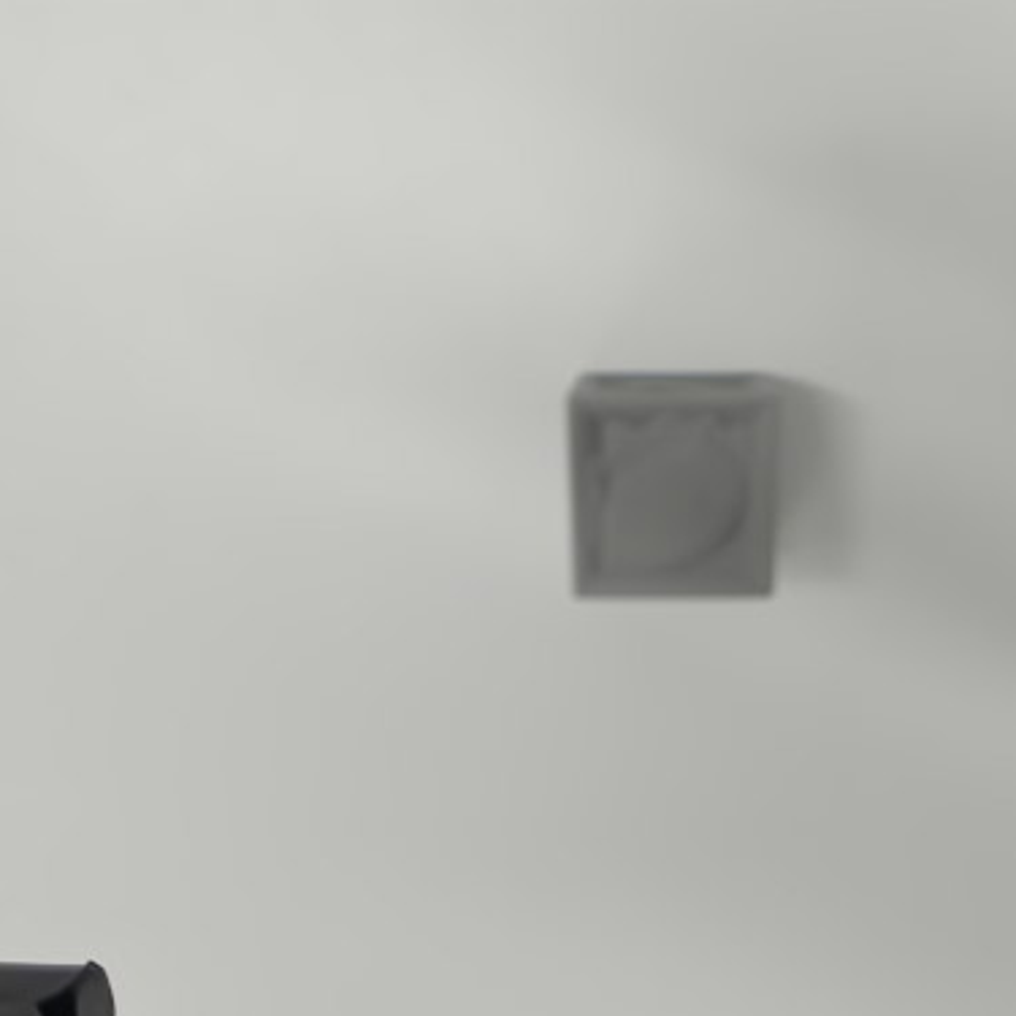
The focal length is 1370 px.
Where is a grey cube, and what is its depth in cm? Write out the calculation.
Location: (670, 451)
Opposite edges: (573, 484), (773, 484)
Apparent size = 773 - 573 = 200 px
Physical size: about 5.2 cm
Depth = focal length * physical size / apparent size = 1370 * 5.2 / 200 = 35.6 cm
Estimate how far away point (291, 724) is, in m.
0.432
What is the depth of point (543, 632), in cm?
42.3
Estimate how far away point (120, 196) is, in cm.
39.0
